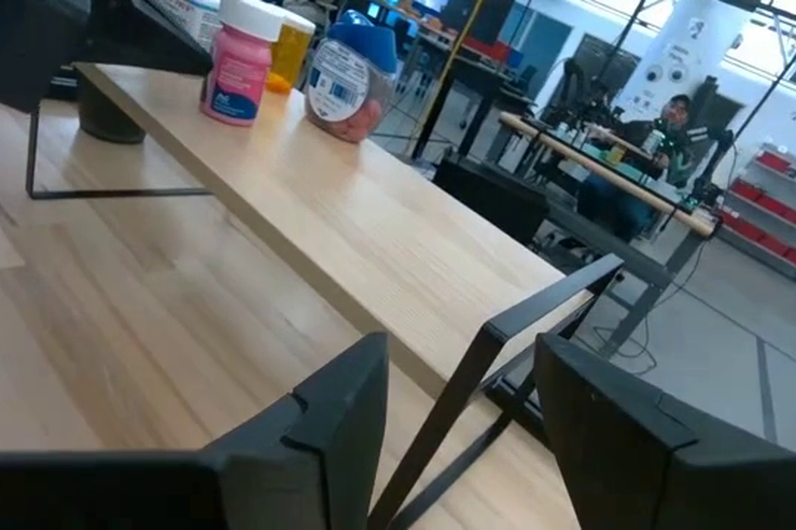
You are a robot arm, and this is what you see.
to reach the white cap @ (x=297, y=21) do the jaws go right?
Nope

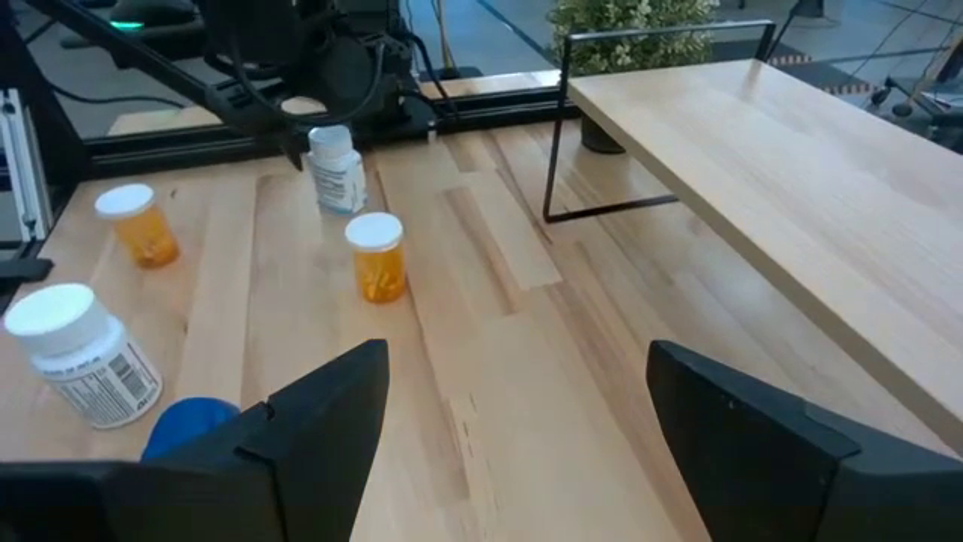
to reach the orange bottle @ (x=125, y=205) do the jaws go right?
Nope

